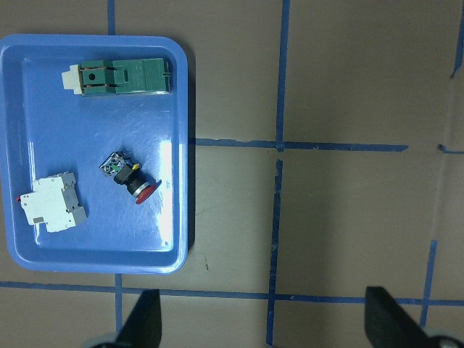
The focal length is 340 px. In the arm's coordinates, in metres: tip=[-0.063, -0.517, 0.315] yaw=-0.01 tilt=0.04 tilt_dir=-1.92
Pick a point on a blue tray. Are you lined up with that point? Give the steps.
Blue tray: at (55, 130)
Going straight down, the gripper lands at: (247, 178)
Offset right in the image: about -0.278 m
Offset up in the image: about 0.076 m
Image right, in the arm's axes = (cos(yaw), sin(yaw)) = (cos(-0.01), sin(-0.01)) = (1.000, -0.010)
Image up, in the arm's axes = (-sin(yaw), cos(yaw)) = (0.010, 1.000)
Move = offset right * image right + offset up * image up = -0.278 * (1.000, -0.010) + 0.076 * (0.010, 1.000) = (-0.277, 0.079) m
Goal = tip + move = (-0.063, -0.517) + (-0.277, 0.079) = (-0.340, -0.438) m
Distance to move = sqrt((-0.277)^2 + 0.079^2) = 0.288 m
Lined up (within 0.02 m)? 0.288 >= 0.02, so no
